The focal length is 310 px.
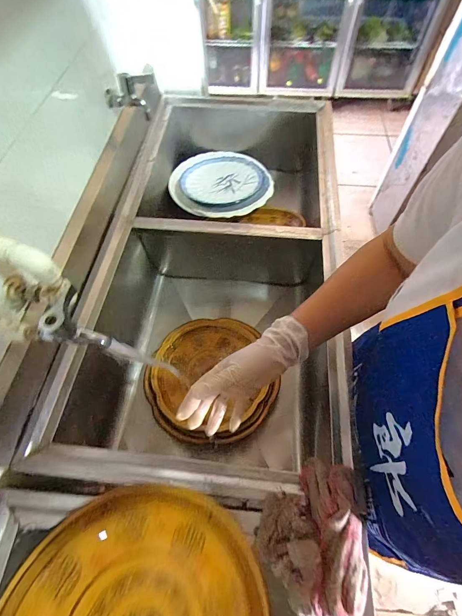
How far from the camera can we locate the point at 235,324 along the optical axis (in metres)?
0.739

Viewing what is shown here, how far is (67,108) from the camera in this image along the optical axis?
2.985 feet

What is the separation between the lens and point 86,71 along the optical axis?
789 mm

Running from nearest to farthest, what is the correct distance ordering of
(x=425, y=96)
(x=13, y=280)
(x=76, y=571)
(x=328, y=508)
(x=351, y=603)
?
(x=76, y=571) < (x=351, y=603) < (x=328, y=508) < (x=13, y=280) < (x=425, y=96)

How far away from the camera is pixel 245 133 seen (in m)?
1.006

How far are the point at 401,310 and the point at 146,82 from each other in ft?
2.207

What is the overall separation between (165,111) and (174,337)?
2.346 ft

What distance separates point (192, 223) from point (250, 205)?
0.255 metres

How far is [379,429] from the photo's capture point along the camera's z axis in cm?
30.8

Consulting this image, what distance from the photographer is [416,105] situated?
153.7 centimetres

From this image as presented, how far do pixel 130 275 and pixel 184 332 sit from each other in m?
0.258

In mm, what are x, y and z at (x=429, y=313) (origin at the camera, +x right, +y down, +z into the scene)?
(162, 5, 247)

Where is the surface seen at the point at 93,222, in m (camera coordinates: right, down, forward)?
(-0.308, -0.192, 0.690)

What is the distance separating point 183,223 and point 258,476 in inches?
20.13

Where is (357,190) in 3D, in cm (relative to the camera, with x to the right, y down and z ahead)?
(101.1, -94.3, 243.9)

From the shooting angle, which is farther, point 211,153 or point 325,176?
point 211,153

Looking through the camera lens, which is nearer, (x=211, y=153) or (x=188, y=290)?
(x=188, y=290)

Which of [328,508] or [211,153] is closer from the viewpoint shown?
[328,508]

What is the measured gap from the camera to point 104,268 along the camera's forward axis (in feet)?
2.290

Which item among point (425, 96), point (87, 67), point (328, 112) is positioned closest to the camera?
point (87, 67)

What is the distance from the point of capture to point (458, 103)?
1.277 meters

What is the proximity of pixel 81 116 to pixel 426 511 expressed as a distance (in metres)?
1.186

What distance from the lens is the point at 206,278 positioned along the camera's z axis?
0.869 metres
